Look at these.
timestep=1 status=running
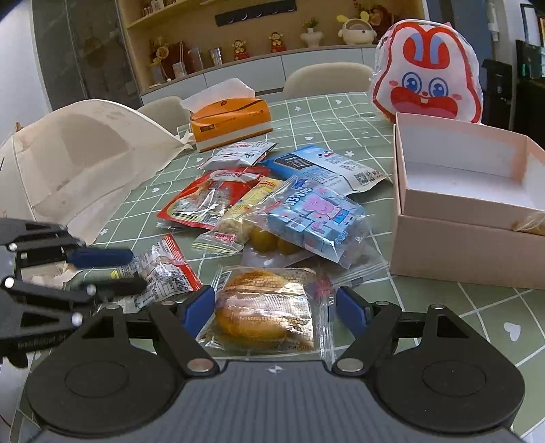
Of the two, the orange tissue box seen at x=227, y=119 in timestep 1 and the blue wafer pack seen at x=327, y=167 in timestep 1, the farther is the orange tissue box.
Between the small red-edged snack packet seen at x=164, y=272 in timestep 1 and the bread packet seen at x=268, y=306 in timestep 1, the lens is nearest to the bread packet.
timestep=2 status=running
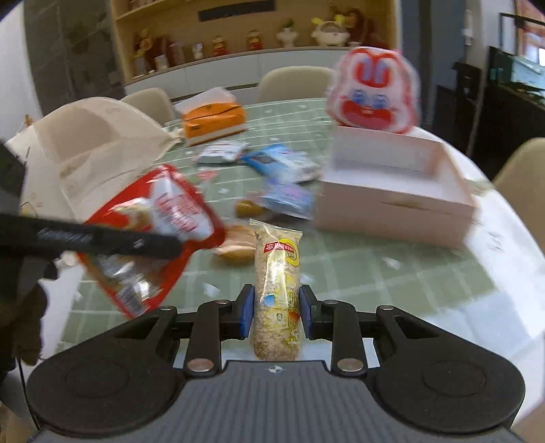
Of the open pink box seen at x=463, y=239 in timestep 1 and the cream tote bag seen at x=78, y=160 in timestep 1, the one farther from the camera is the cream tote bag.
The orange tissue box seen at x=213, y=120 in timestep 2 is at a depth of 22 in.
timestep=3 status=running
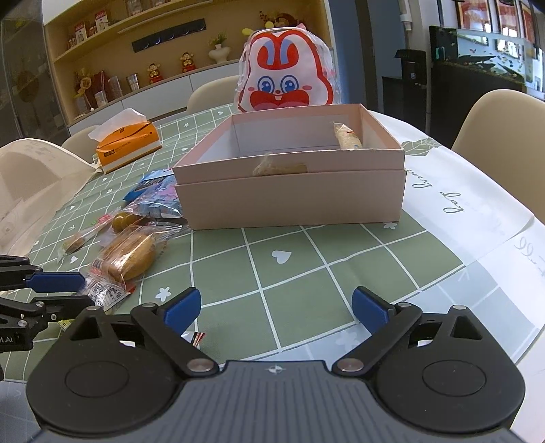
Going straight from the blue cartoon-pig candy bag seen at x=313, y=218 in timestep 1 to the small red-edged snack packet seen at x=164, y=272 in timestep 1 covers 5 in.
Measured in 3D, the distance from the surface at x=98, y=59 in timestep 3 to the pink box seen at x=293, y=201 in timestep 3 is 72 in.
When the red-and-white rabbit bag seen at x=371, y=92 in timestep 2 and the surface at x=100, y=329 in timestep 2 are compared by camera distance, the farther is the red-and-white rabbit bag seen at x=371, y=92 in timestep 2.
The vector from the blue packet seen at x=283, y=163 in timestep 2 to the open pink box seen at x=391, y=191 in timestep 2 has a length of 8 in.
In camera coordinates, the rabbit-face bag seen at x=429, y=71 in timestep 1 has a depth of 12 in.
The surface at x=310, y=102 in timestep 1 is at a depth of 22 in.
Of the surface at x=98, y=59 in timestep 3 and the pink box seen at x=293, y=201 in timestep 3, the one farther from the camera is the surface at x=98, y=59 in timestep 3.
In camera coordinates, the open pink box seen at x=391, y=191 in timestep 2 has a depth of 10 in.
